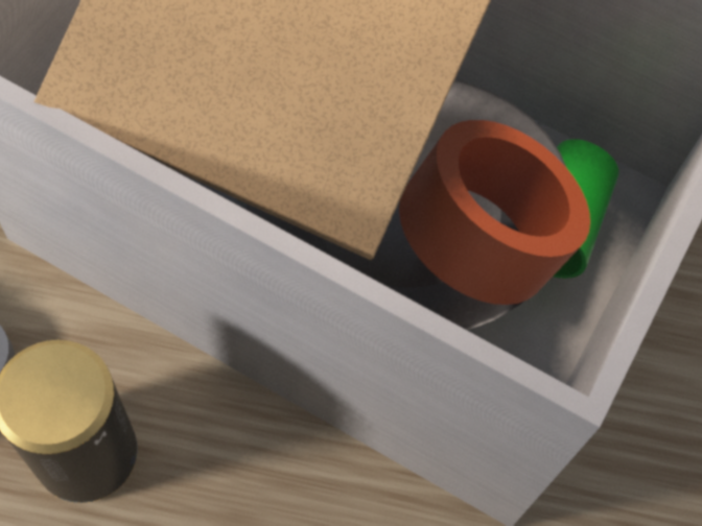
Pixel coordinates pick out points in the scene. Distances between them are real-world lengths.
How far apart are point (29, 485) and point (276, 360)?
180 mm

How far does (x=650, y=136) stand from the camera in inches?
31.04

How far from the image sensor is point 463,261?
0.63 metres

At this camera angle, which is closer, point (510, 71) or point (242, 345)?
point (242, 345)

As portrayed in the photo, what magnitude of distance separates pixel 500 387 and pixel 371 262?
0.654 feet

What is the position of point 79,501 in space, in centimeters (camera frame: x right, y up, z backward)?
(-17.1, -15.0, -69.3)

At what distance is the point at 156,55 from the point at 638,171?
412 millimetres

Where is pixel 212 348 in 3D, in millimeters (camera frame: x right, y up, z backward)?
(-92, -57, -733)

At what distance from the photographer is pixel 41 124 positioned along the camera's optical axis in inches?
22.48

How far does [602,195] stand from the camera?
2.479 feet

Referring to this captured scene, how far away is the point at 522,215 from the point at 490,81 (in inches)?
6.91

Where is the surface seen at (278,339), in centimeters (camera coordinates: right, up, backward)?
(-4.3, -4.5, -64.9)

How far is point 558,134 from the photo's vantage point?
0.84m

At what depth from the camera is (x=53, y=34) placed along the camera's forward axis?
0.68 m

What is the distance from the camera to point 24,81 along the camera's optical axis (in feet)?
2.21

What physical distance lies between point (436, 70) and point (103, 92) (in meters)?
0.17

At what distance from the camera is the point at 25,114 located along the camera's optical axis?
0.57 meters

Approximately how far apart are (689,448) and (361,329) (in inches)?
11.66

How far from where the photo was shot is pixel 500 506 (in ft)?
2.25
